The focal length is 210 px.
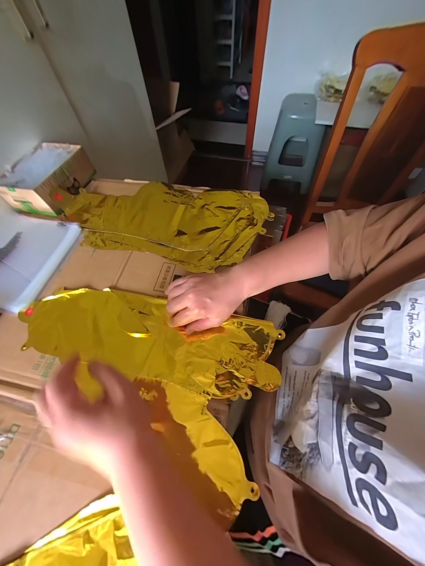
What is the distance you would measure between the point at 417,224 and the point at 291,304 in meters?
0.53

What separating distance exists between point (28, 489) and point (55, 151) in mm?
667

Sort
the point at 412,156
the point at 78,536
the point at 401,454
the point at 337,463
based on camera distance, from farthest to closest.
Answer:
the point at 412,156, the point at 78,536, the point at 337,463, the point at 401,454

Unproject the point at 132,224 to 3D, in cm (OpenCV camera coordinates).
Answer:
(-20.0, -14.6, 51.2)

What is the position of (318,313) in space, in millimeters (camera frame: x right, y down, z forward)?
(371, 105, 716)

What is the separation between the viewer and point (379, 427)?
0.17 metres

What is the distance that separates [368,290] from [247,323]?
6.93 inches

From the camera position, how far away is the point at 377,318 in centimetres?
21.1

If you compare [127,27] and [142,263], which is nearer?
[142,263]

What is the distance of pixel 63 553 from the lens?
22.4 cm

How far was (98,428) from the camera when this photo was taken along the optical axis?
192mm

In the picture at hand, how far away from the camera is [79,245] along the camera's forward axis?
449 millimetres

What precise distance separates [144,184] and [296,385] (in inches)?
22.51

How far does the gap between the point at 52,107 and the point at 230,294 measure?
2.350 ft

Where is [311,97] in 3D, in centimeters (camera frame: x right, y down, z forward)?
(78.8, -147.4, 163.2)

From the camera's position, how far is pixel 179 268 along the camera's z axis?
1.341 feet

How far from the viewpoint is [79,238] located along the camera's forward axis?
0.46 m

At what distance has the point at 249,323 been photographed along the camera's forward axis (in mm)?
347

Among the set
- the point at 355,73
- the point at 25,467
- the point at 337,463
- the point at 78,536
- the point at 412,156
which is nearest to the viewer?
the point at 337,463

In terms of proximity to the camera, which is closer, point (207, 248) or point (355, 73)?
point (207, 248)

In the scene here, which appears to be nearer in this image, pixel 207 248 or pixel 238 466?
pixel 238 466

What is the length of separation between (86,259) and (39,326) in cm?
14.8

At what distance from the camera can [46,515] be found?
0.24 metres
